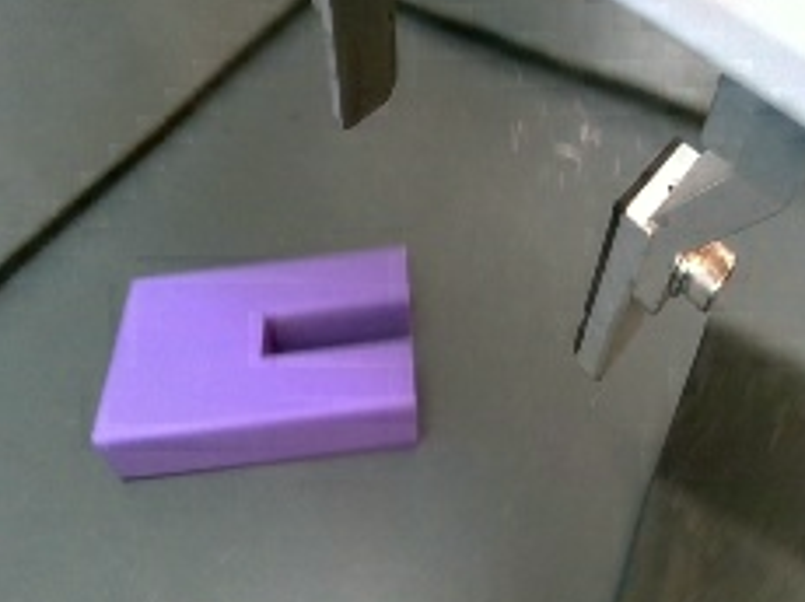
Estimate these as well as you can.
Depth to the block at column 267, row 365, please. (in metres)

about 0.178 m

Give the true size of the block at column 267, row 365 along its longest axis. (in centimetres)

about 10.0 cm

